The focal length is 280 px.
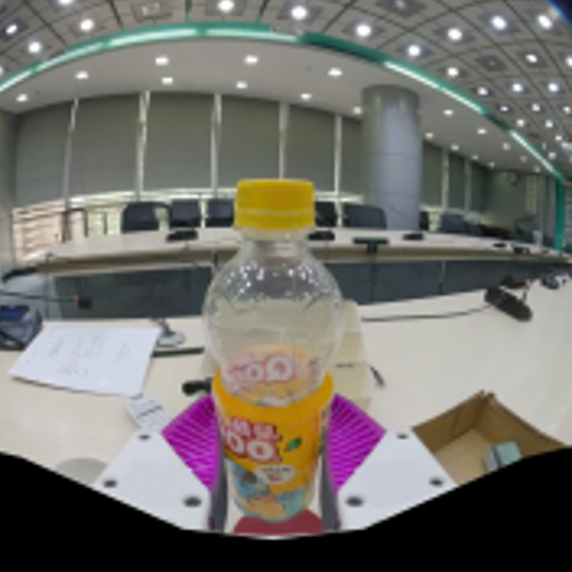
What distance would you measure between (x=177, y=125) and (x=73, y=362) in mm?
5059

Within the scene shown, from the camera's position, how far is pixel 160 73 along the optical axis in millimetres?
2984

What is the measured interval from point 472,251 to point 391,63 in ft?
9.392

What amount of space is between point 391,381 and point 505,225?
394.39 inches

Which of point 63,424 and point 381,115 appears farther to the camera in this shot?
point 381,115

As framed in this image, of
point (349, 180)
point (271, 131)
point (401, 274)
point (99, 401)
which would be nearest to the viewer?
point (99, 401)

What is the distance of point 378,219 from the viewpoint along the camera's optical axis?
3.238 metres

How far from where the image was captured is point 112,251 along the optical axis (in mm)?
1459

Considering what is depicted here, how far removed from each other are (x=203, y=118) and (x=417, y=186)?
3869 mm

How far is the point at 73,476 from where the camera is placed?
5.68 inches

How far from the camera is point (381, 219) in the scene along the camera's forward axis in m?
3.232

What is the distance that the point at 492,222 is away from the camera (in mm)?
7729

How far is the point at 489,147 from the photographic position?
524.2 centimetres

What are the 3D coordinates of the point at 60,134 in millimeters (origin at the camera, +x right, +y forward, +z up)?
(-3893, 3138, 2631)

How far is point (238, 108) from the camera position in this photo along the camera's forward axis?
456.2 centimetres

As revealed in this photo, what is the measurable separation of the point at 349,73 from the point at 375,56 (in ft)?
1.807

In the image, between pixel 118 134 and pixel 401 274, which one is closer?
pixel 401 274

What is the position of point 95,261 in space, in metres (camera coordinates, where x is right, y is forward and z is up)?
(-1.129, 1.414, 0.143)

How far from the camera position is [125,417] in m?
0.313

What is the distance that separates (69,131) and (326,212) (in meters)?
5.319

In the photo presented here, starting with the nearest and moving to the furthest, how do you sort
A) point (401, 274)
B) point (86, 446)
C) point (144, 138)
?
point (86, 446)
point (401, 274)
point (144, 138)

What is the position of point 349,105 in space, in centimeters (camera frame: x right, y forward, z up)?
(130.5, 473.0, 357.7)

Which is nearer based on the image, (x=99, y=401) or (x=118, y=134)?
(x=99, y=401)
